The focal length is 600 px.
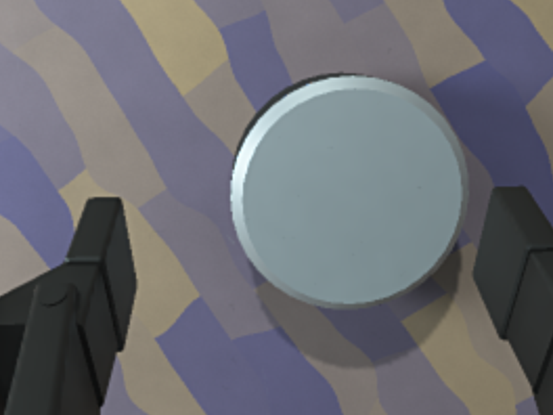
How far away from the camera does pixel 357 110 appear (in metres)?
0.201

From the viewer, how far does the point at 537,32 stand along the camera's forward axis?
0.232 m

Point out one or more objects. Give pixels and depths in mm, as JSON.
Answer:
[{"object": "can", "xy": [348, 191], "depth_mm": 208}]

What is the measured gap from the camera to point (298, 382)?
266 mm

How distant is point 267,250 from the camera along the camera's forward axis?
21.2 centimetres

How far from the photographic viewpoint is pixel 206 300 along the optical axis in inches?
9.98

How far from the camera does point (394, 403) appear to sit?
0.271 meters

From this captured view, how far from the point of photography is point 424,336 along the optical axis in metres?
0.263
